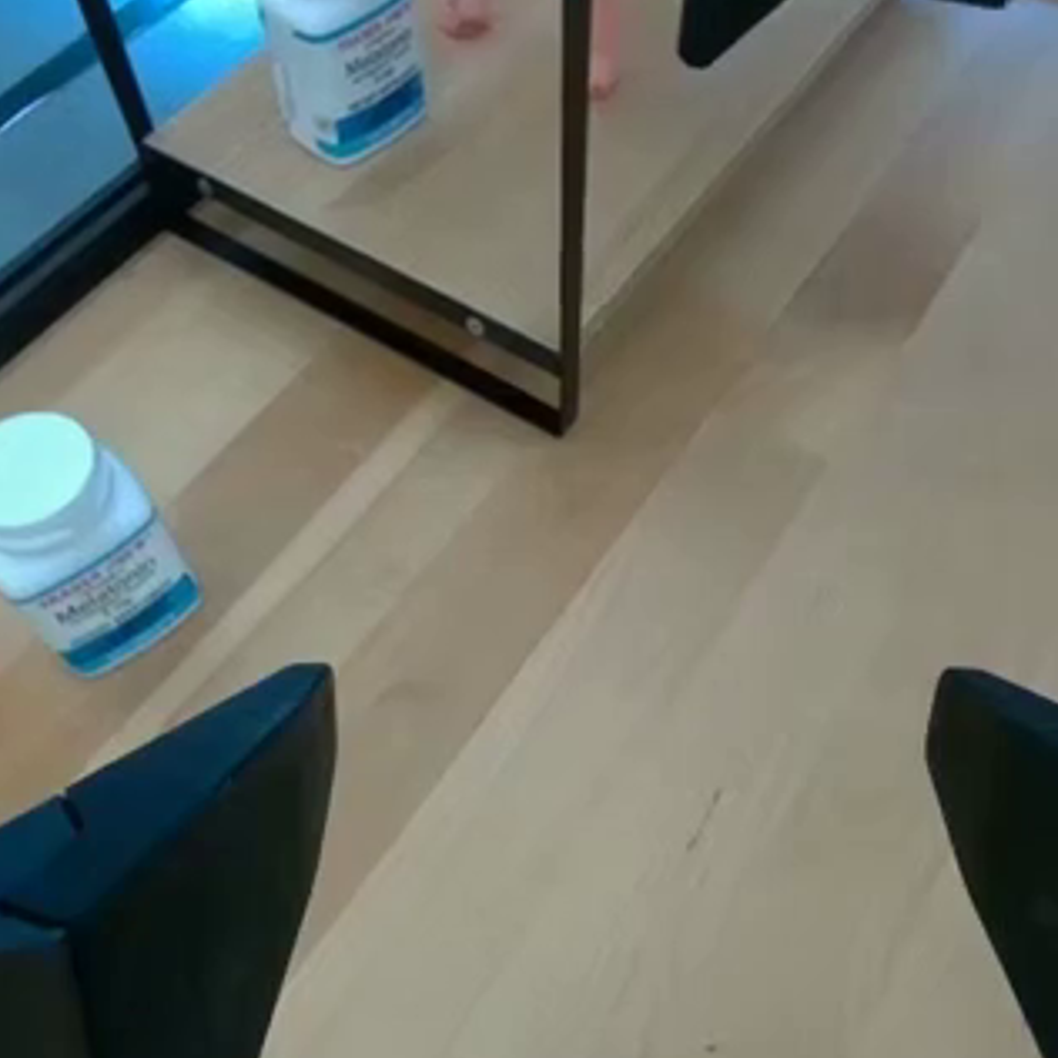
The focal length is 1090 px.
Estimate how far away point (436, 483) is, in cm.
39.2
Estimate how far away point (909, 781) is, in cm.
33.4
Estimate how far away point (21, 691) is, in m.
0.35
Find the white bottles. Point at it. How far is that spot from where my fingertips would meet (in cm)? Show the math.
Where the fingertips would meet: at (636, 731), depth: about 11.0 cm
White bottles: at (346, 45), depth: about 37.3 cm
Ahead = object depth - fingertip depth = 37.3 - 11.0 = 26.3 cm
Right of the fingertips: about -7.6 cm
Down from the fingertips: about -19.1 cm
Total distance = sqrt(ahead^2 + right^2 + down^2) = sqrt(26.3^2 + (-7.6)^2 + (-19.1)^2) = 33.4 cm
